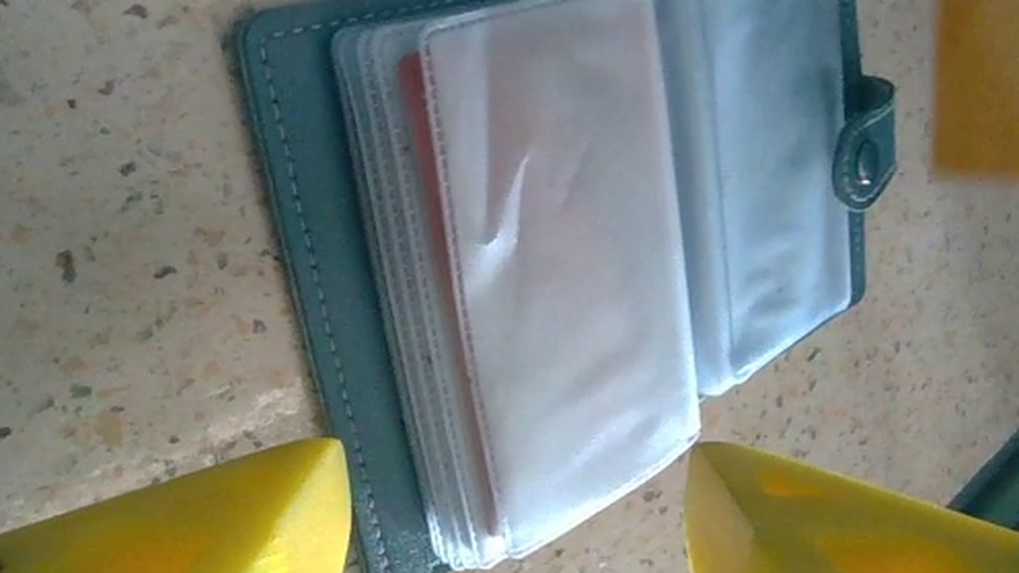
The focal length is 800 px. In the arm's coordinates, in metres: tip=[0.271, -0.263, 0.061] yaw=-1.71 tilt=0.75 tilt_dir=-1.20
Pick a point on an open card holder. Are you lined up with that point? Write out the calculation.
Open card holder: at (290, 231)
Where the gripper would land if lowered straight down: (340, 373)
Gap right in the image ≈ -0.007 m
Gap up in the image ≈ 0.023 m
Image right, in the arm's axes = (cos(yaw), sin(yaw)) = (cos(-1.71), sin(-1.71)) = (-0.139, -0.990)
Image up, in the arm's axes = (-sin(yaw), cos(yaw)) = (0.990, -0.139)
Move = gap right · image right + gap up · image up = -0.007 · (-0.139, -0.990) + 0.023 · (0.990, -0.139) = (0.024, 0.004) m
Target = tip + move = (0.271, -0.263) + (0.024, 0.004) = (0.295, -0.259) m
Length of the move = √(0.024² + 0.004²) = 0.024 m
Lined up (within 0.02 m)? 0.024 ≥ 0.02, so no
